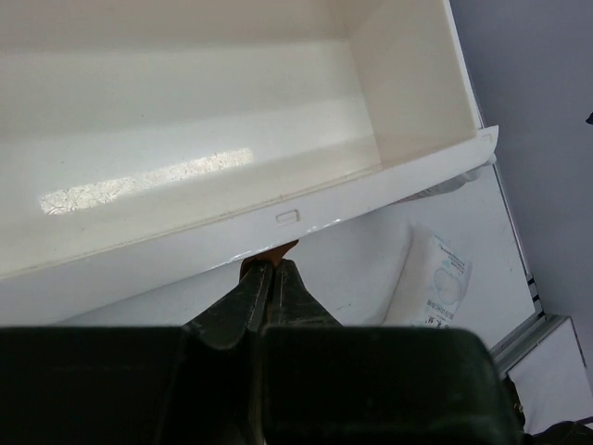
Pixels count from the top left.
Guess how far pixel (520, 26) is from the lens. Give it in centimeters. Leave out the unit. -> 53
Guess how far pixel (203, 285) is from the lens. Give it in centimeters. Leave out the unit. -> 33
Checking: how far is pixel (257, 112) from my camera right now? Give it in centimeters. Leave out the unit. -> 19
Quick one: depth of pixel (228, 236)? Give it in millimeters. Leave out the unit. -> 112
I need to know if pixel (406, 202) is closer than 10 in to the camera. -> No
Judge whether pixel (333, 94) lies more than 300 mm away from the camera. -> No
